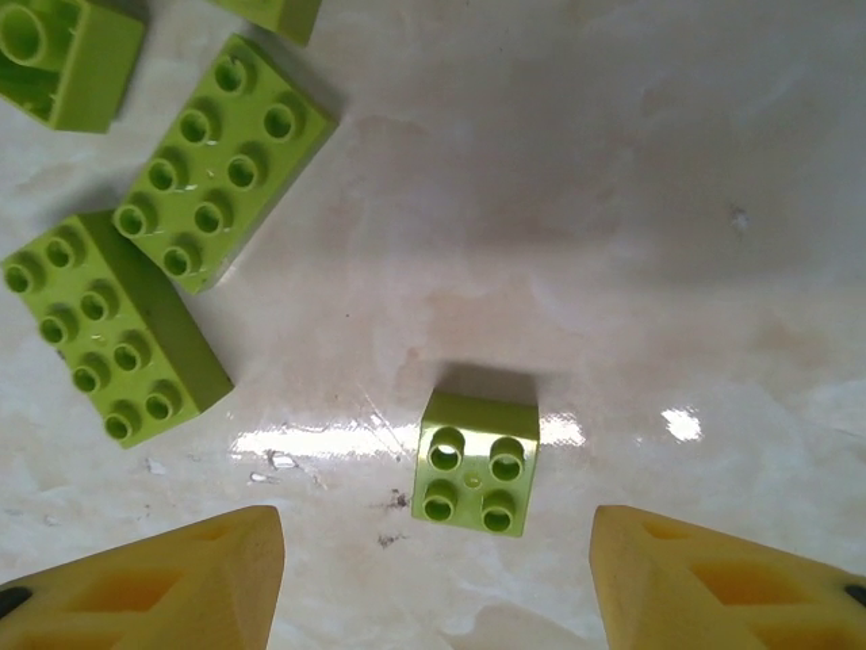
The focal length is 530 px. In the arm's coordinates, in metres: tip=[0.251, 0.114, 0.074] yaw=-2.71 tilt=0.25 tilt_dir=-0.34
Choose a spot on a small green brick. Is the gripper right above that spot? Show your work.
Small green brick: pixel (474, 462)
Spot straight below the gripper: (470, 411)
Error right in the image: about 0.002 m
Error up in the image: about -0.012 m
Image right, in the arm's axes = (cos(yaw), sin(yaw)) = (cos(-2.71), sin(-2.71)) = (-0.908, -0.418)
Image up, in the arm's axes = (-sin(yaw), cos(yaw)) = (0.418, -0.908)
Move = error right * image right + error up * image up = 0.002 * (-0.908, -0.418) + (-0.012) * (0.418, -0.908) = (-0.007, 0.010) m
Target = tip + move = (0.251, 0.114) + (-0.007, 0.010) = (0.244, 0.124) m
Distance to move = sqrt((-0.007)^2 + 0.010^2) = 0.012 m
Lined up (within 0.02 m)? 0.012 < 0.02, so yes
